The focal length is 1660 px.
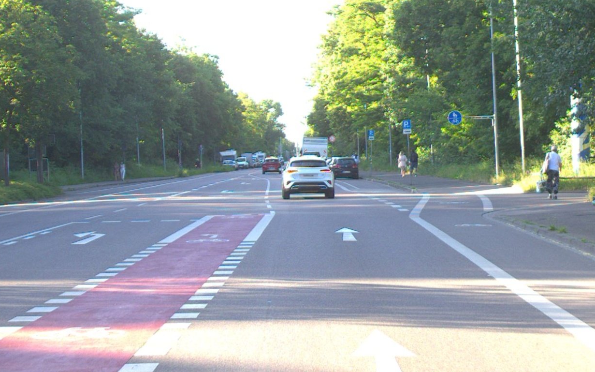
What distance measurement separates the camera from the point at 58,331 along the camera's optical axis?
578 inches

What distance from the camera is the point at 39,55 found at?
70508 millimetres

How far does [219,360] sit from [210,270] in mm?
9639

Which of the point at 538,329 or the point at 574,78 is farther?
the point at 574,78

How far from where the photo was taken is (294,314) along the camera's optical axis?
52.5 feet

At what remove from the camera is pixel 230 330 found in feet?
47.5

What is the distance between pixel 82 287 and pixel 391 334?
646 centimetres

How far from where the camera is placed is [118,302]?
17.5 m

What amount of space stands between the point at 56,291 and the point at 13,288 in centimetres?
75

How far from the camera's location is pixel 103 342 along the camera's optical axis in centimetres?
1367

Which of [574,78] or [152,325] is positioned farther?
[574,78]

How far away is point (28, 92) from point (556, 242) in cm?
4846

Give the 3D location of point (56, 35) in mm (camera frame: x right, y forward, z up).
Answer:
(-10766, 74278, 6682)

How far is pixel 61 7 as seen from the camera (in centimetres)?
7371

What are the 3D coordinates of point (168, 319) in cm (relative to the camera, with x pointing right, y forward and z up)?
(-120, 1552, -124)

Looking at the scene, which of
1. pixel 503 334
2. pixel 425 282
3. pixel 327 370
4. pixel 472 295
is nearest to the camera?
pixel 327 370

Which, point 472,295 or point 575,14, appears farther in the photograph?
point 575,14

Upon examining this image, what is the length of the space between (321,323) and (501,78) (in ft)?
206

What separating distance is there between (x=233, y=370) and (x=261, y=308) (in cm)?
475

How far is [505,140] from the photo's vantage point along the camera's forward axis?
79.3 meters

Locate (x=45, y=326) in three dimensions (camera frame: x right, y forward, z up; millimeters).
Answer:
(-2282, 15092, -1267)

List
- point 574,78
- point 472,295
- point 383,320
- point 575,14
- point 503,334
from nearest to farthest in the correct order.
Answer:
point 503,334 → point 383,320 → point 472,295 → point 574,78 → point 575,14

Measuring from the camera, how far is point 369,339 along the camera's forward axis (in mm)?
13651
